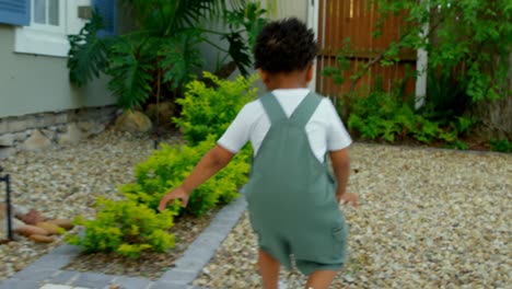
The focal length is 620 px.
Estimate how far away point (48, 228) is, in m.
3.270
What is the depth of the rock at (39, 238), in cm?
311.3
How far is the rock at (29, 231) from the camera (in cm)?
319.3
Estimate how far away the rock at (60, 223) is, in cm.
338.9
